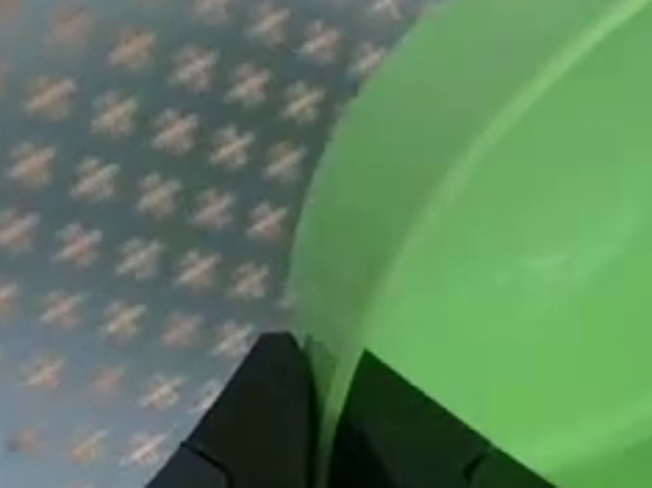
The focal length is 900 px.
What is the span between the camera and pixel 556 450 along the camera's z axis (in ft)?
0.522

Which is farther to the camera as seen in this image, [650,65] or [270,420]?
[650,65]

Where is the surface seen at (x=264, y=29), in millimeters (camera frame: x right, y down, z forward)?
(-11, -38, 157)

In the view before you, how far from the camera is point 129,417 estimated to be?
0.523 ft

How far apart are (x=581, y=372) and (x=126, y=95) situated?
90mm

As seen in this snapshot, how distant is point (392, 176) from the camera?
0.094 meters

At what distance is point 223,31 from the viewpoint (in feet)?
0.502

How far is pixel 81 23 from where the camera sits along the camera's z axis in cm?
14.0

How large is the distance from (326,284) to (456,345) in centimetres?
5.2

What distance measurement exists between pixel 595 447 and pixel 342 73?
0.080 m

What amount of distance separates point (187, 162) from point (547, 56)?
0.085 m

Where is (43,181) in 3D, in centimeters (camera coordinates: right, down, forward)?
(-4.6, -1.0, 14.2)

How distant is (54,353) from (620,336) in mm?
97

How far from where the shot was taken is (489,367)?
0.150 metres

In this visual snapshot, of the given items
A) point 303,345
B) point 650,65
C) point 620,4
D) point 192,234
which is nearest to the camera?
point 620,4

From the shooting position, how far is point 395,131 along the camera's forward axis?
9.9 cm

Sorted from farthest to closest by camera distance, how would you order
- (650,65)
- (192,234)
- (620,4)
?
(192,234) → (650,65) → (620,4)

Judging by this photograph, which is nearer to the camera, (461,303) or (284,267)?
(461,303)

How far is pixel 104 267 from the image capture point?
0.495 ft

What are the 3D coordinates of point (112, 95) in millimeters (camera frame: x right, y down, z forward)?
(-35, -24, 145)

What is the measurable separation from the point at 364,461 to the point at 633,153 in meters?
0.086

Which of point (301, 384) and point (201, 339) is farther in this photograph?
point (201, 339)

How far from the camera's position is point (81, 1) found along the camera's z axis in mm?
139
